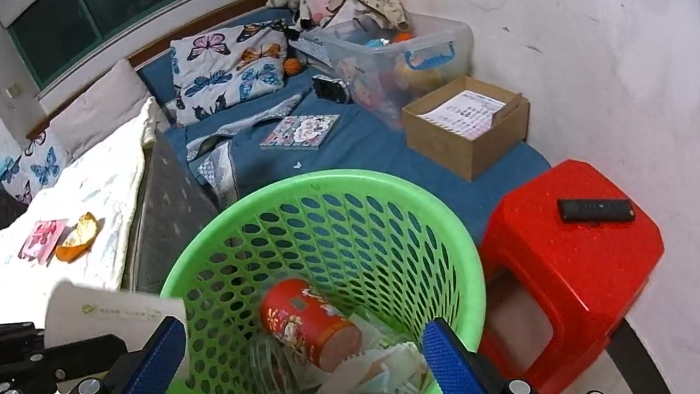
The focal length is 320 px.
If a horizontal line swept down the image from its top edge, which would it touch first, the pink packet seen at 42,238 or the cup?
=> The pink packet
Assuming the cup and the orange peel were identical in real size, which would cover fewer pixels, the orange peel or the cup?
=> The orange peel
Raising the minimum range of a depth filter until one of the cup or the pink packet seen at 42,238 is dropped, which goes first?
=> The cup
